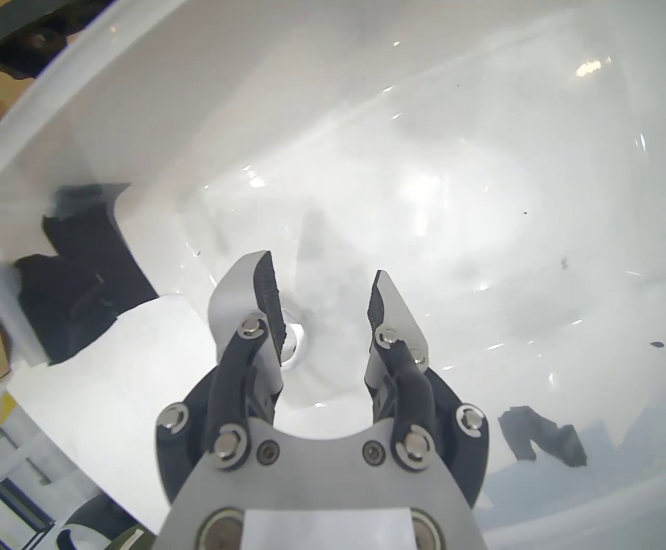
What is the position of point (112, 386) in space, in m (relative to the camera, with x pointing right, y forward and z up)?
(-0.190, 0.214, -0.100)

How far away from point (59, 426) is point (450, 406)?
15.22 inches

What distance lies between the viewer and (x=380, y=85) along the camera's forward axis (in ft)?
0.419

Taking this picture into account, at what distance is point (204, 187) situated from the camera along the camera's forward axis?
0.153 metres

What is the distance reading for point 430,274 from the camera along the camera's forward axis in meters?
0.154

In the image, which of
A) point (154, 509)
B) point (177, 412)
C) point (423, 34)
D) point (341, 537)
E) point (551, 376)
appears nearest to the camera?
point (341, 537)

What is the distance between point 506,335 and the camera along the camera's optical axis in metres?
0.159

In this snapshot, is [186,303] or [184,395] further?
[184,395]

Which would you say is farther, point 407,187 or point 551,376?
point 551,376

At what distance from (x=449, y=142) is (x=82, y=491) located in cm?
249.6

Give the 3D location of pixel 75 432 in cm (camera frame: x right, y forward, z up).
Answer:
(-26.3, 24.1, -16.7)

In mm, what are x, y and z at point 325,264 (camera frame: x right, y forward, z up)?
(2, 160, 7)

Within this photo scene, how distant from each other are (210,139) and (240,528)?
6.38 inches

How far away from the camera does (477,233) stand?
0.144 m

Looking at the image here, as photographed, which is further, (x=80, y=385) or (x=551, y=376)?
(x=80, y=385)

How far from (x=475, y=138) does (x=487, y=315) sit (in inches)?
4.15

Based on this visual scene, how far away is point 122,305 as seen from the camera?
10.6cm

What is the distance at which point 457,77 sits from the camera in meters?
0.123

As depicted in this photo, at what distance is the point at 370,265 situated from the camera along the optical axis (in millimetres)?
157

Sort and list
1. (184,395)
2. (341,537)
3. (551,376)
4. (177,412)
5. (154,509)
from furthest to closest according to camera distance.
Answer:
(154,509), (184,395), (551,376), (177,412), (341,537)

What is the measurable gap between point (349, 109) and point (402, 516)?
16.3 cm

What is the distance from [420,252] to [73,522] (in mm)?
2152

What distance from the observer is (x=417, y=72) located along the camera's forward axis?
124mm
